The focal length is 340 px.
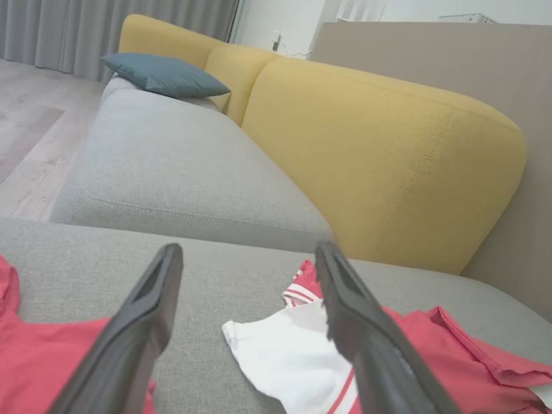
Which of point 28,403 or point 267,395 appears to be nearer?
point 28,403

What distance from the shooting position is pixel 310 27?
1.873 metres

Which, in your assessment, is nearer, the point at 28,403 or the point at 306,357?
the point at 28,403

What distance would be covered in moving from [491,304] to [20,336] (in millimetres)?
659

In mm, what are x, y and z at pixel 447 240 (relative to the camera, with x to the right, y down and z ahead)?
(373, 74, 776)

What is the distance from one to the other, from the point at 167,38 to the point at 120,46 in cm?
35.9

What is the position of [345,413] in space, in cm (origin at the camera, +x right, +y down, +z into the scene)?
(5.2, 15.4, 25.0)

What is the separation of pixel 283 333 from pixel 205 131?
0.886 m

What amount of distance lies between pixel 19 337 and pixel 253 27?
9.873 feet

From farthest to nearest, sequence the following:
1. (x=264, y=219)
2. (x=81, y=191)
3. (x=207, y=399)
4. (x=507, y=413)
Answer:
(x=264, y=219) → (x=81, y=191) → (x=507, y=413) → (x=207, y=399)

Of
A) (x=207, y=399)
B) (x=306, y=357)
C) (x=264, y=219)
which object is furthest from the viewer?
(x=264, y=219)

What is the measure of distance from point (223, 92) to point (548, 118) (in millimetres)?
1377

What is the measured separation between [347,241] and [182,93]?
3.867 ft

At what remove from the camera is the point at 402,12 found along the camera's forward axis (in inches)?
65.66

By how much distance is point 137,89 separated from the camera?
1486 mm

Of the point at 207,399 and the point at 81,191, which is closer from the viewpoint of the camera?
the point at 207,399

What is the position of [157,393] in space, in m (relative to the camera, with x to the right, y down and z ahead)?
(-0.083, 0.132, 0.229)

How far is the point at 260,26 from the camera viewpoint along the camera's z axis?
2640 millimetres

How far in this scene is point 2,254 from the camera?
0.304 meters

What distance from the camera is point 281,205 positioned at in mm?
741

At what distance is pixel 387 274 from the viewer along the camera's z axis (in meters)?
0.563

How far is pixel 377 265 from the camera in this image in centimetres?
59.8

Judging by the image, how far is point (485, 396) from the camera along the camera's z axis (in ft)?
1.014
